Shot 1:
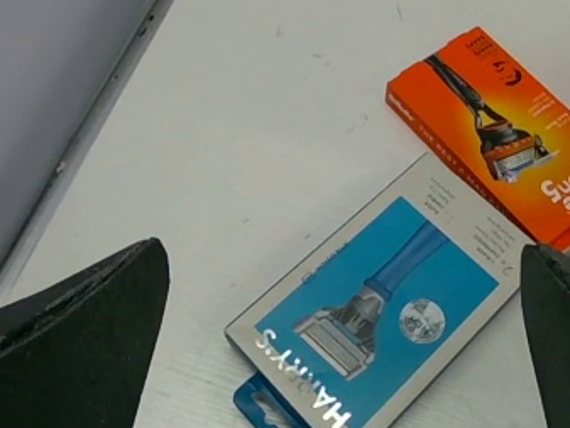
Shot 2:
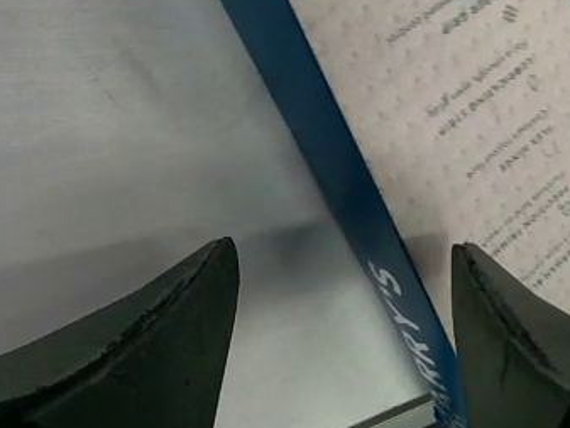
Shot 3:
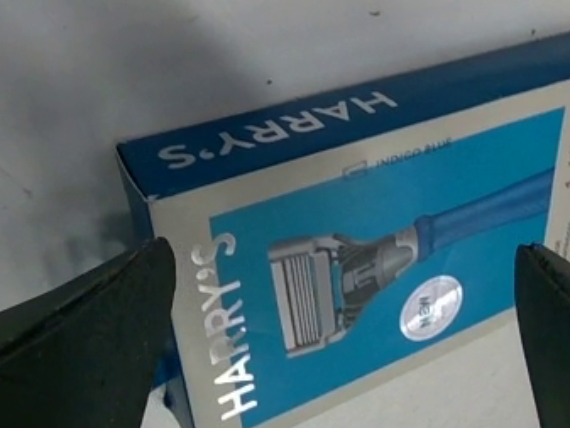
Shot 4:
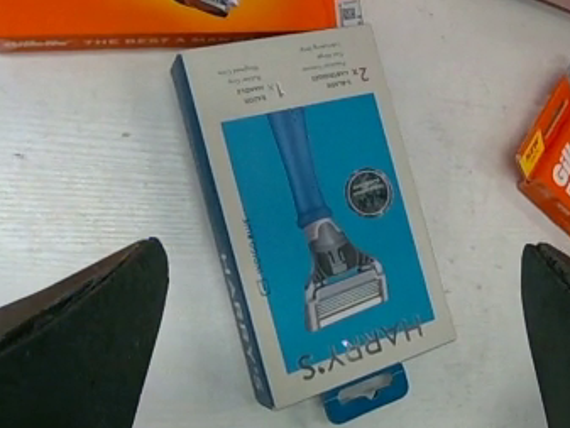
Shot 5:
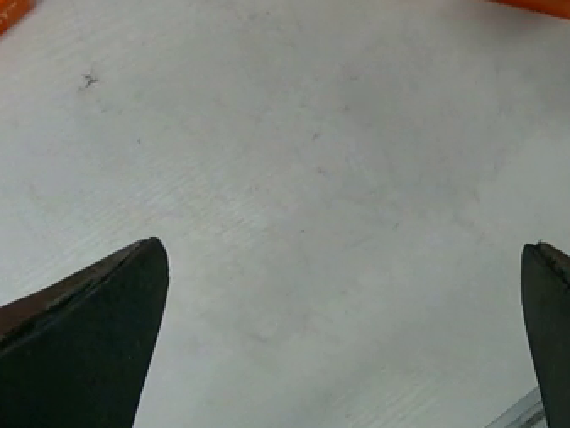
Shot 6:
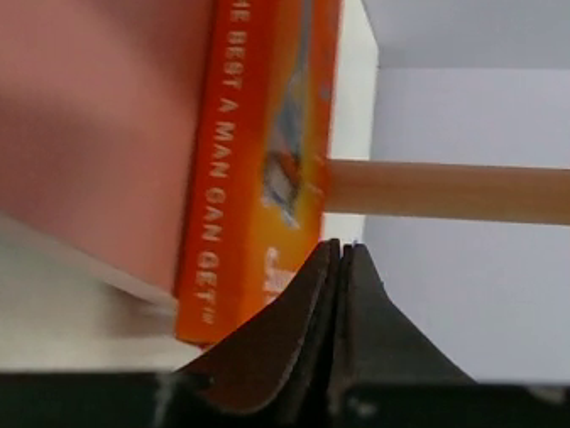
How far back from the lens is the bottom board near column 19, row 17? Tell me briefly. Roughly 15.6 cm.
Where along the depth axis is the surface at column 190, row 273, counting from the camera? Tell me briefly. Looks like 23.2 cm.
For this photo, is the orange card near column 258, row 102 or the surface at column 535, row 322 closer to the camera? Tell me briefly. Closer: the orange card near column 258, row 102
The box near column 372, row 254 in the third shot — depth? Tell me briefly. The camera is 22.1 cm from the box near column 372, row 254 in the third shot.
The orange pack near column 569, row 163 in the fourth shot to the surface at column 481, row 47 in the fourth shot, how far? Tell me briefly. Roughly 9.8 cm.
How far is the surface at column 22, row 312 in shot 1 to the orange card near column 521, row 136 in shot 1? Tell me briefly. Looks like 43.6 cm.
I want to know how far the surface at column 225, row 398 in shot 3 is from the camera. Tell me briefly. It's about 22.3 cm away.
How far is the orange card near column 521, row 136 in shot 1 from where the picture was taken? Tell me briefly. Its depth is about 47.8 cm.
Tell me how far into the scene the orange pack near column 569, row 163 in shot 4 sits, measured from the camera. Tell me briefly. 41.8 cm.
